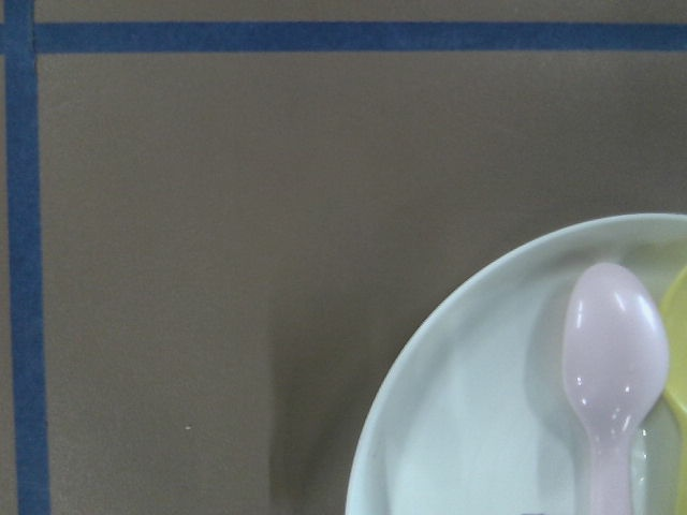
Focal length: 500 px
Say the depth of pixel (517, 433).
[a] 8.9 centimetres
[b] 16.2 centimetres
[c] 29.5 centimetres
[b] 16.2 centimetres

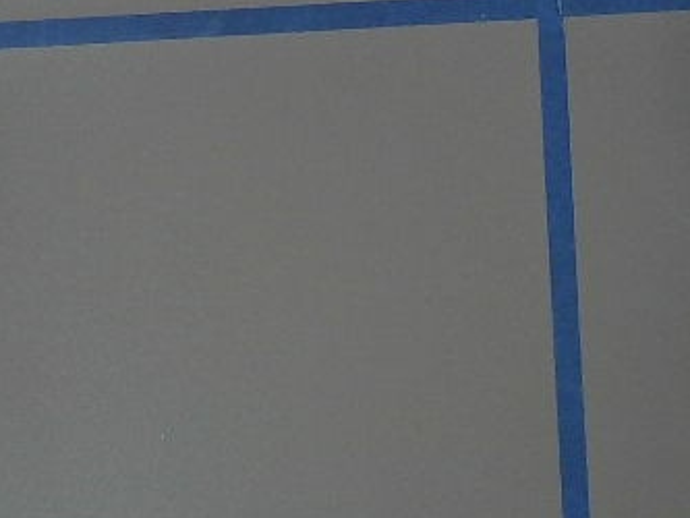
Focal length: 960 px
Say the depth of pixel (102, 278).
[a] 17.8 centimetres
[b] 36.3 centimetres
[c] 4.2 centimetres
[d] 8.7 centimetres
[b] 36.3 centimetres

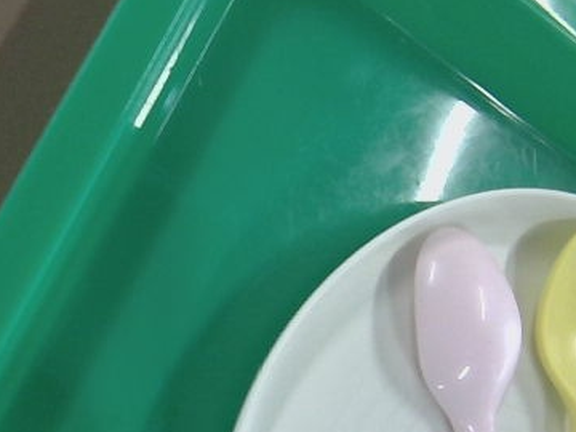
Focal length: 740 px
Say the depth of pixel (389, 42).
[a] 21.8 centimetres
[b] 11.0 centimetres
[a] 21.8 centimetres

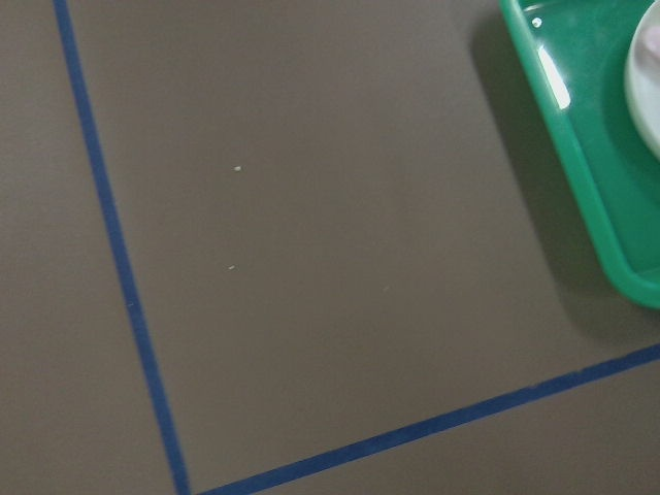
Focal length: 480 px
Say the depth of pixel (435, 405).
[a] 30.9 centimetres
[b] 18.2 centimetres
[a] 30.9 centimetres

